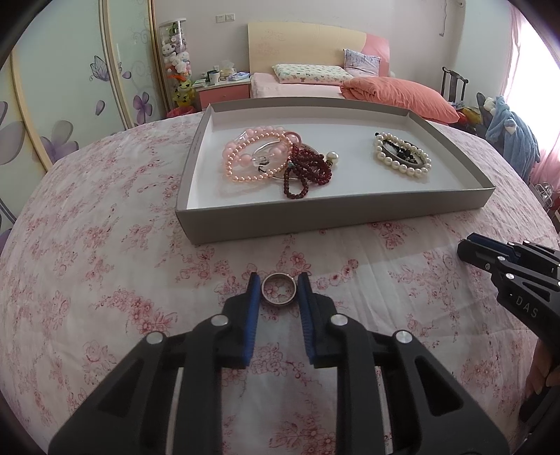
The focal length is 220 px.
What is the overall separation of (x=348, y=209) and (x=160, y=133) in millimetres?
299

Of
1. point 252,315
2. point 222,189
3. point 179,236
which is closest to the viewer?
point 252,315

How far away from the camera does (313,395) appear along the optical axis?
0.286ft

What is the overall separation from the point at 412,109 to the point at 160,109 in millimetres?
2081

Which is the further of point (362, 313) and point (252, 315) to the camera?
point (362, 313)

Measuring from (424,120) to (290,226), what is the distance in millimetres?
306

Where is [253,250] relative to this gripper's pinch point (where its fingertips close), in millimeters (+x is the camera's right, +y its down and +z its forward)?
(-17, -20, 15)

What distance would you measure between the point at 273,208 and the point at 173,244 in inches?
3.24

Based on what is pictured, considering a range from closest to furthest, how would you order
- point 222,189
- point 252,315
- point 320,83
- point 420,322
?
point 252,315 < point 420,322 < point 222,189 < point 320,83

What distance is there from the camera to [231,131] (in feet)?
0.83

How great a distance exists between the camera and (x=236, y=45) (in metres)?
1.45

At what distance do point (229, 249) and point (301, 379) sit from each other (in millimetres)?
96

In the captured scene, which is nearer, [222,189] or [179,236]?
[179,236]

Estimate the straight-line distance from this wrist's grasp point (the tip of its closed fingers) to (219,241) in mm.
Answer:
52

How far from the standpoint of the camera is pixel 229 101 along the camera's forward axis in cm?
25.0

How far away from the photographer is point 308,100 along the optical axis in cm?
26.6

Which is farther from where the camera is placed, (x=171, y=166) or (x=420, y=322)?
(x=171, y=166)

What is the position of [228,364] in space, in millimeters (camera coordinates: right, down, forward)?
(-18, 47, 62)

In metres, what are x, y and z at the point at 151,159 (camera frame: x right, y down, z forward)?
(-0.160, -0.086, 0.225)

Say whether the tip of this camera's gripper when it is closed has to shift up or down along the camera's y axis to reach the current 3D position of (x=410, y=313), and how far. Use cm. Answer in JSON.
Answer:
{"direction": "down", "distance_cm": 2.1}

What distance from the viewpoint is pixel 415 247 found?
0.15 metres

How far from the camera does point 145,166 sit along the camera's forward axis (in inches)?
8.47

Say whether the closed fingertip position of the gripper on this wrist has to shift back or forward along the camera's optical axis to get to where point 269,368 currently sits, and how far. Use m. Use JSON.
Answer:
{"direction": "back", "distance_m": 0.033}

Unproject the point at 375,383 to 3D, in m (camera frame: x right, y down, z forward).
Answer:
(0.028, 0.045, 0.045)

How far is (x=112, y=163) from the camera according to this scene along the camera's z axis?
0.23 meters

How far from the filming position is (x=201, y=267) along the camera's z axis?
0.14m

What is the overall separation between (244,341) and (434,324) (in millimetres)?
126
